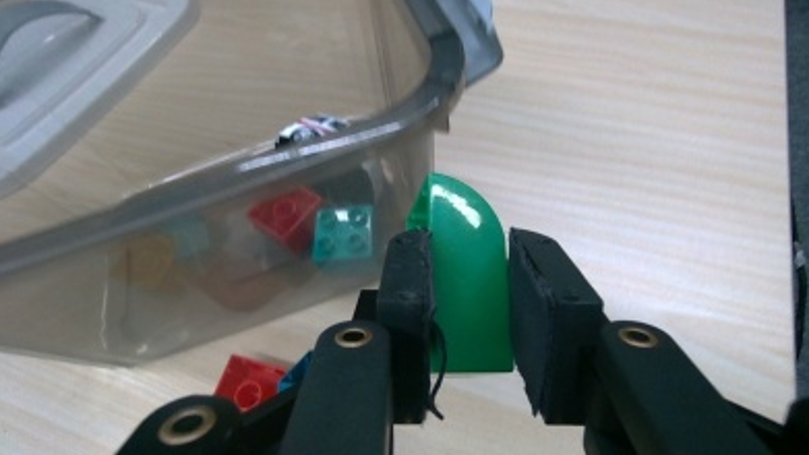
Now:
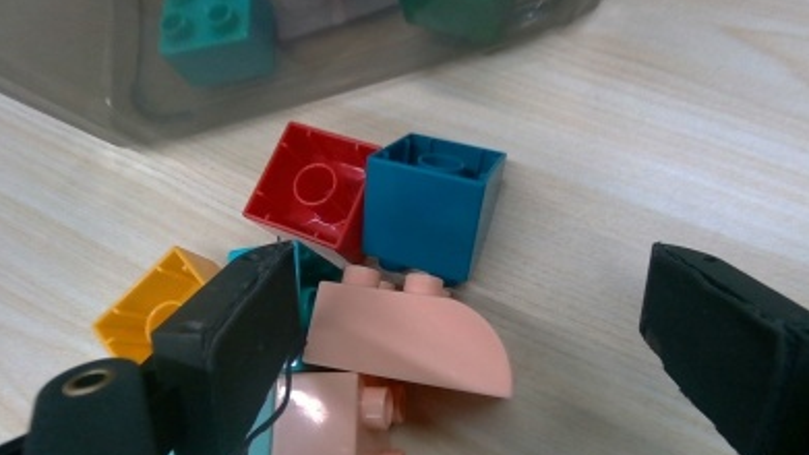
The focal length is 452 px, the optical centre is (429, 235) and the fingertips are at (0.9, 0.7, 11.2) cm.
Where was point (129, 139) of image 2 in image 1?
[119, 357]
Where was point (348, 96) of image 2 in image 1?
[273, 321]
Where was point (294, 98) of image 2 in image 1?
[238, 323]
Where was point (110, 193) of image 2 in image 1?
[104, 401]
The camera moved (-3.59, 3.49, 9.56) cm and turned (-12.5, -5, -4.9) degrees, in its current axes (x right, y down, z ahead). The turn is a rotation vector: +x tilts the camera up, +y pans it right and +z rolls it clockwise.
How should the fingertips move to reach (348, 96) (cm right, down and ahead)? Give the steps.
In image 1: (273, 321)
Lens distortion: small
Corrected for the turn = (273, 321) rotated by (12.5, 5, 4.9) degrees = (316, 209)
Shift in y = 209 - 96 = 113 px
Pixels from centre = 209 - 235 = -26 px
Depth = (focal length × move down - pixels from centre × move ahead) / shift = (452 × 3.49 - (-26) × 9.56) / 113 = (1577.48 - (-248.56)) / 113 = 1826.04 / 113 = 16.2 cm
Right of the camera = (x - centre x) × depth / focal length = (348 - 429) × 16.2 / 452 = -2.9 cm
Down from the camera = (y - centre y) × depth / focal length = (96 - 235) × 16.2 / 452 = -5.0 cm
From the fingertips = (right, down, depth) - fingertips = (-2.9, -5.0, 16.2) - (0.9, 0.7, 11.2) = (-3.8, -5.7, 5.0) cm
Between the fingers? no
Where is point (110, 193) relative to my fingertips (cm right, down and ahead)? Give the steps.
In image 1: (104, 401)
Lens distortion: small
Corrected for the turn = (104, 401) rotated by (12.5, 5, 4.9) degrees = (166, 267)
Shift in y = 267 - 193 = 74 px
Pixels from centre = 267 - 235 = 32 px
Depth = (focal length × move down - pixels from centre × move ahead) / shift = (452 × 3.49 - 32 × 9.56) / 74 = (1577.48 - 305.92) / 74 = 1271.56 / 74 = 17.2 cm
Right of the camera ≈ -12.3 cm
Down from the camera ≈ -1.6 cm
From the fingertips = (right, down, depth) - fingertips = (-12.3, -1.6, 17.2) - (0.9, 0.7, 11.2) = (-13.2, -2.3, 6.0) cm
Between the fingers? no
